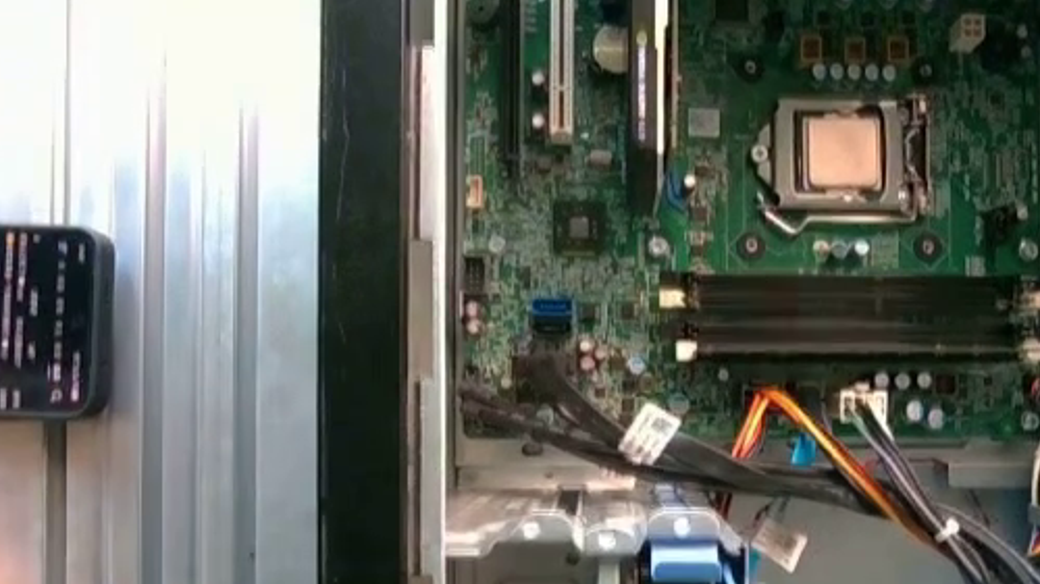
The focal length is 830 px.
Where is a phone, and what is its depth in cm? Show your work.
Position in the image: (38, 279)
Edge pixels: (40, 225), (40, 418)
Size in the image = 418 - 225 = 193 px
Physical size ≈ 7.9 cm
Distance from the camera = focal length × physical size / size in the image = 830 × 7.9 / 193 = 34.0 cm
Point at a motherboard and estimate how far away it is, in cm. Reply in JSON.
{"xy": [754, 100], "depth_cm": 34.3}
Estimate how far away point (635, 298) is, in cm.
33.9
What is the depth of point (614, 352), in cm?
33.8
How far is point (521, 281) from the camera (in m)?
0.337
